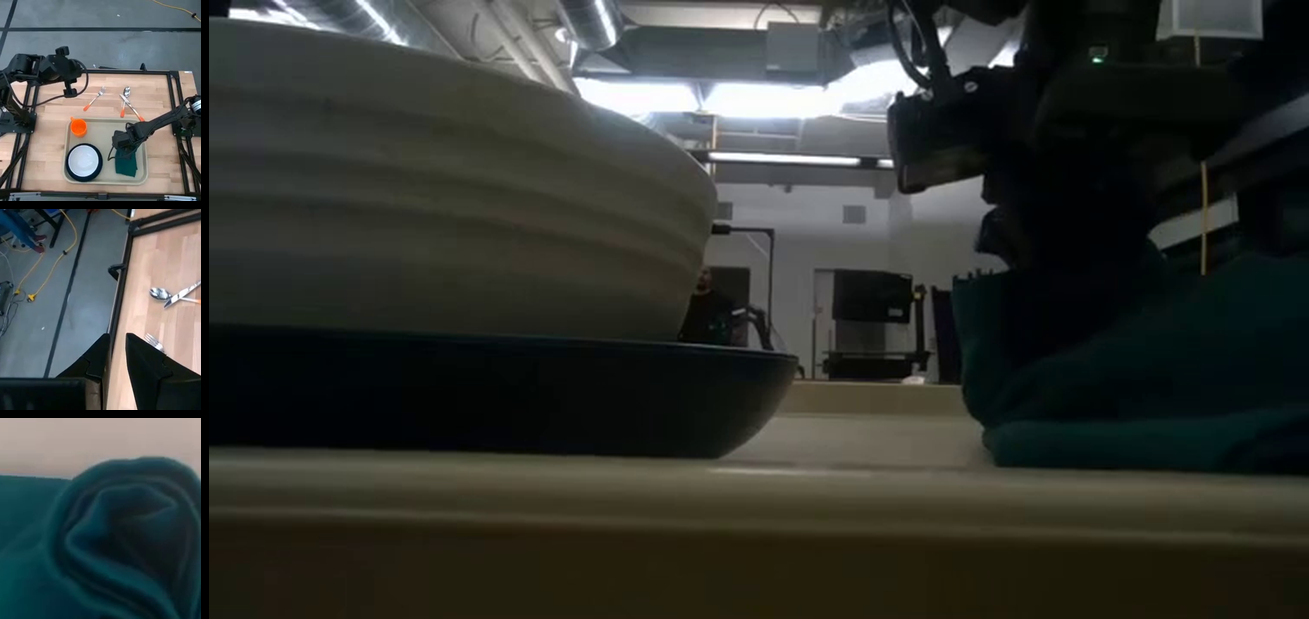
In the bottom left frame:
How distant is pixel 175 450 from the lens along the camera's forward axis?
0.428ft

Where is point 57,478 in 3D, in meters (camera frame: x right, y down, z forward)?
(-0.014, -0.014, 0.130)

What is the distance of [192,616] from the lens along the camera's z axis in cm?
7.7

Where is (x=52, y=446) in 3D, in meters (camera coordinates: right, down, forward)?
(-0.017, -0.026, 0.136)

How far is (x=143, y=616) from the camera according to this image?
76 millimetres

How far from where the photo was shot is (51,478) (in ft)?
0.426

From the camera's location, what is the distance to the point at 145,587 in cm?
8.7

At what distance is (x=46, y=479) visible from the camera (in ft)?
0.425

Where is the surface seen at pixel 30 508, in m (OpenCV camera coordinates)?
(-0.023, -0.003, 0.128)

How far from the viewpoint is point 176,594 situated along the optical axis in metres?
0.090

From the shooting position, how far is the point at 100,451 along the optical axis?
134 mm

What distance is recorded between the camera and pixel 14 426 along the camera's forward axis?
0.137 m
